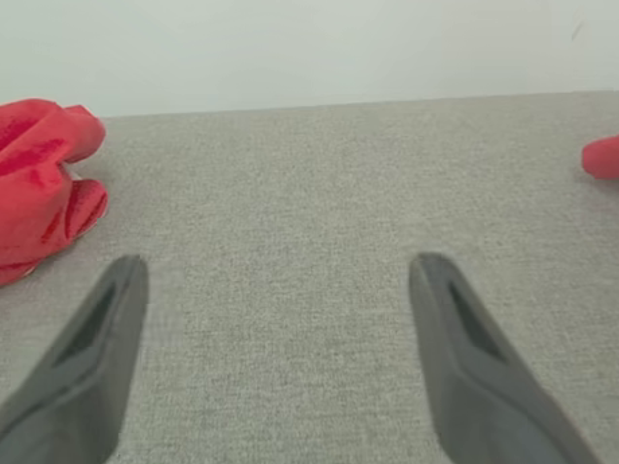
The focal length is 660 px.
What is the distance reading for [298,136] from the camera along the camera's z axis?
417mm

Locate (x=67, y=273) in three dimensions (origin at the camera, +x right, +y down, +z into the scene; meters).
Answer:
(-0.110, 0.019, 0.293)

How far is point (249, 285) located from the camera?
28.1 cm

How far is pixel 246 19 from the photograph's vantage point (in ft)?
1.979

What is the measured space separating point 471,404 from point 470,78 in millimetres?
601

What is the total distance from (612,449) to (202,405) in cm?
13.7

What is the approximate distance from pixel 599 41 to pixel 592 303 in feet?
1.487

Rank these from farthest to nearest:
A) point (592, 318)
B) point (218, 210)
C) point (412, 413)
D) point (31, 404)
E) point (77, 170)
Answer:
point (77, 170), point (218, 210), point (592, 318), point (412, 413), point (31, 404)

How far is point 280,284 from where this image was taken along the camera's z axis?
282 mm

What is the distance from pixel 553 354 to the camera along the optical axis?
244 millimetres

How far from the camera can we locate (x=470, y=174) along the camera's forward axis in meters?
0.356

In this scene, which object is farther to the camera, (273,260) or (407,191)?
(407,191)

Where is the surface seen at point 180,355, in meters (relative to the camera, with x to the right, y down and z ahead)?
(-0.050, 0.048, 0.250)

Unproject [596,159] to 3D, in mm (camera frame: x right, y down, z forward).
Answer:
(141, -36, 333)

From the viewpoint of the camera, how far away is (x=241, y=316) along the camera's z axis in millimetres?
266

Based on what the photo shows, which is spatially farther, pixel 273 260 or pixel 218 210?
pixel 218 210

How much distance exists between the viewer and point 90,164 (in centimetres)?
39.3

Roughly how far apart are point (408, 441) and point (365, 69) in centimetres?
47.3

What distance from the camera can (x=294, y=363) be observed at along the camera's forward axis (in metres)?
0.244

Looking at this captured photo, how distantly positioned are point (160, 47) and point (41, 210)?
0.374 metres

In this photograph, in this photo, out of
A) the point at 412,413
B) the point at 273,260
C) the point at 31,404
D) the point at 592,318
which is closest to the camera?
the point at 31,404

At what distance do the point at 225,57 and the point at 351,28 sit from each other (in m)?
0.120

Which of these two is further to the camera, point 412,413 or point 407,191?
point 407,191
